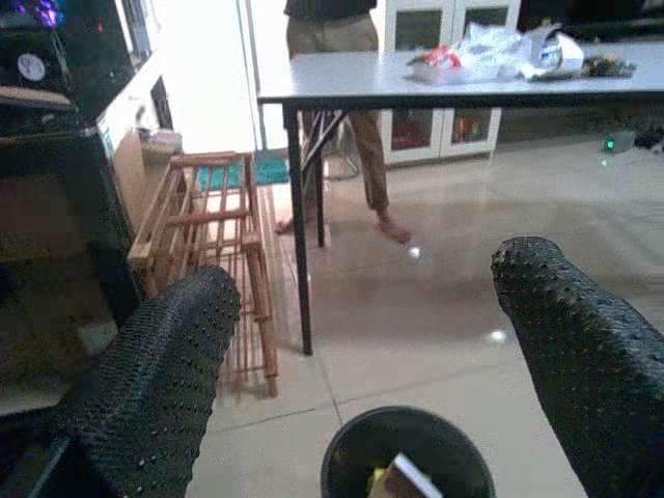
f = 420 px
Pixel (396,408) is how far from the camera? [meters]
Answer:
about 0.71 meters
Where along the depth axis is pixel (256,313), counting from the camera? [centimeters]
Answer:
about 90 centimeters
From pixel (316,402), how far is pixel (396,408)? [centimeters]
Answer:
about 36 centimeters
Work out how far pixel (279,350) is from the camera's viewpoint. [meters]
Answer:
about 1.17 meters
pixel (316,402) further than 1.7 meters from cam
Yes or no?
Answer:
no
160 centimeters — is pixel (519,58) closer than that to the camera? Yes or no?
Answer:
yes
